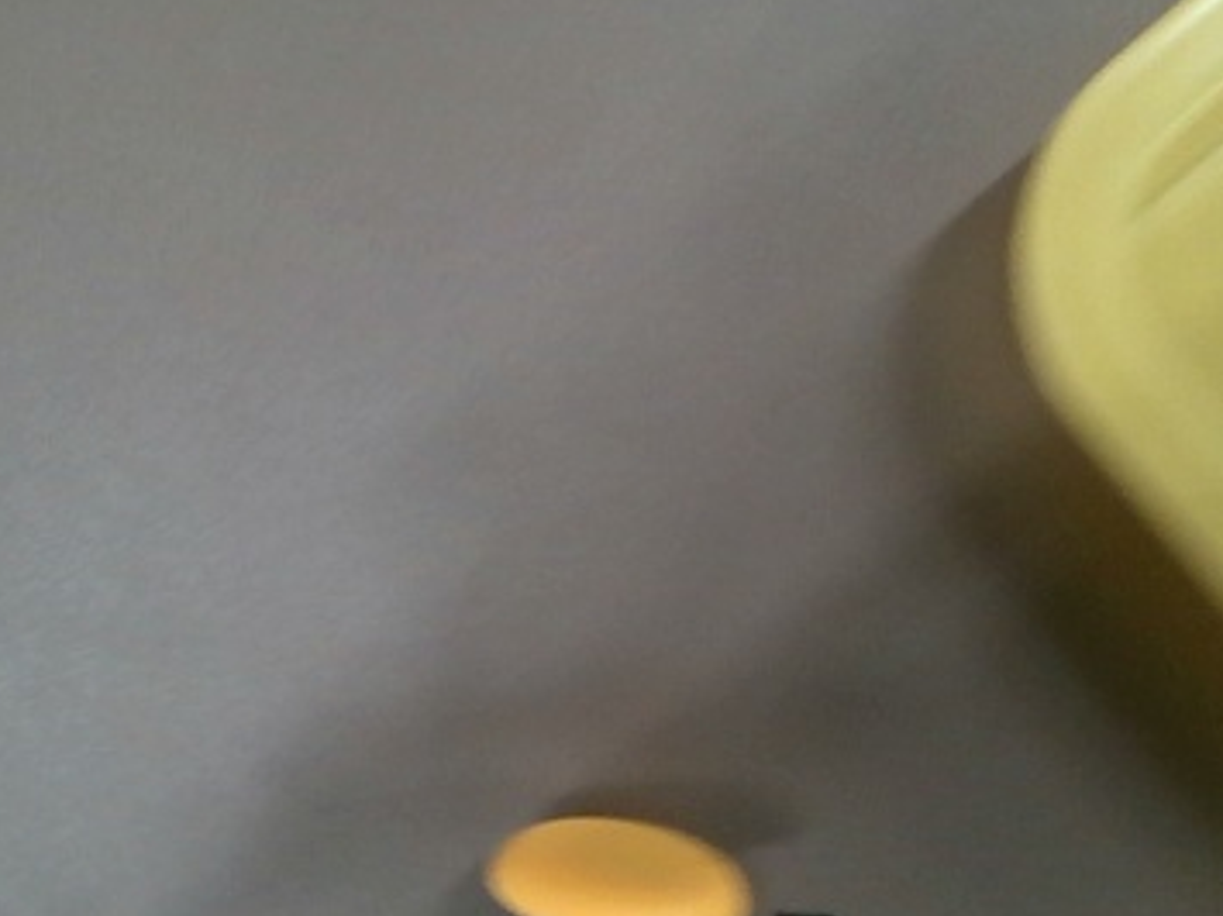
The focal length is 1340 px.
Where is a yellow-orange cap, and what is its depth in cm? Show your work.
Pixel: (618, 893)
Edge pixels: (487, 875), (750, 908)
Apparent size = √((750 − 487)² + (908 − 875)²) = 265 px
Actual size ≈ 4.1 cm
Distance = focal length × actual size ÷ apparent size = 1340 × 4.1 ÷ 265 = 20.7 cm
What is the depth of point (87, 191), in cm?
23.4
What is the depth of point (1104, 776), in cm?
22.3
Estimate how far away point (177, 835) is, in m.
0.235
